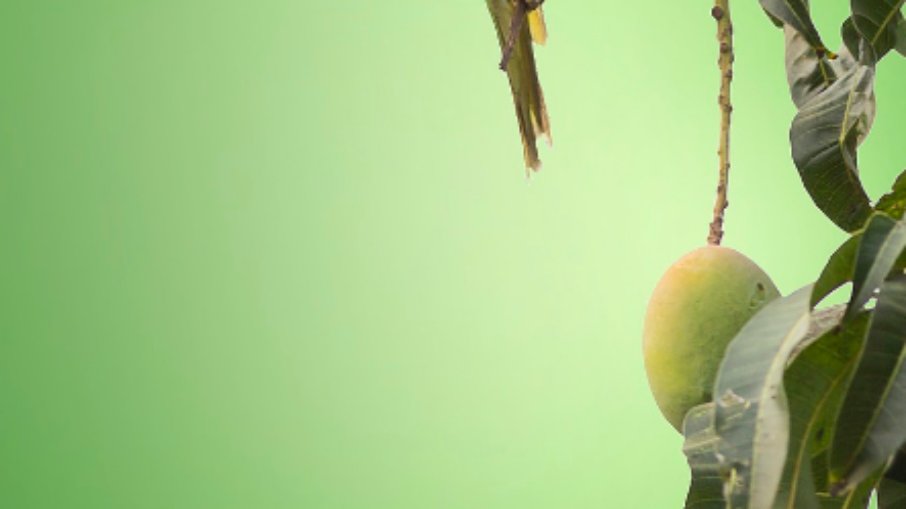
What's the camera's distance to the drooping stem at column 722, row 3?
Answer:
Roughly 88.3 centimeters from the viewpoint.
What's the camera's distance to the point at column 802, row 62?
Answer:
Roughly 86.7 centimeters from the viewpoint.
What's the camera's distance to the mango?
Answer:
Roughly 84.6 centimeters from the viewpoint.
What's the camera's distance to the point at column 761, row 368?
Answer:
Roughly 65.9 centimeters from the viewpoint.
What's the camera's distance to the point at column 673, row 295?
Answer:
Roughly 85.9 centimeters from the viewpoint.
What's the camera's distance to the point at column 769, row 342?
Answer:
Roughly 66.8 centimeters from the viewpoint.
What's the straight distance from the drooping stem at column 722, row 3 over to the mango at column 698, row 324?
Answer:
Approximately 15.4 centimeters.
